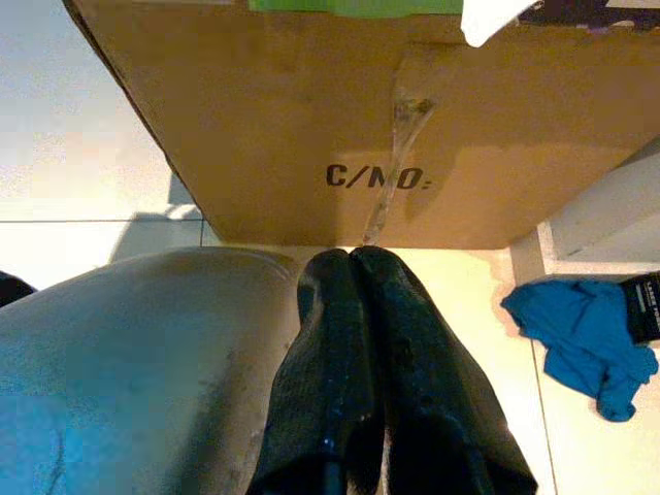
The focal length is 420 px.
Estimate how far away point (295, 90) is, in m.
0.36
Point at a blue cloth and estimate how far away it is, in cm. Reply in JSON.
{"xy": [579, 319], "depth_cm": 65.4}
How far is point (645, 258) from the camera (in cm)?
62.5
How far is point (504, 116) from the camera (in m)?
0.39
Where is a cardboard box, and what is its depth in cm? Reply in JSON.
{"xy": [264, 107], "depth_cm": 38.7}
